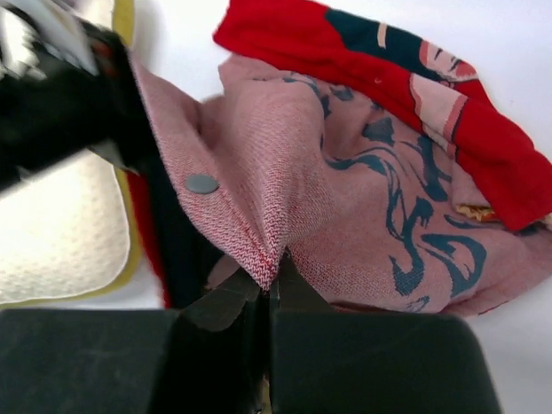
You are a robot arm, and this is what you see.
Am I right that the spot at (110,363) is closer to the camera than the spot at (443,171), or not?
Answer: yep
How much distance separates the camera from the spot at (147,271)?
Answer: Roughly 50.8 cm from the viewpoint.
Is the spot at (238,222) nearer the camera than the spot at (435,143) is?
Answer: yep
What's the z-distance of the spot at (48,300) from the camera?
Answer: Its depth is about 46.9 cm.
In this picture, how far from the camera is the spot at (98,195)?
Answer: It's 46.0 cm away.
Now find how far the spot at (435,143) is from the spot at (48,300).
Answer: They're about 54.1 cm apart.
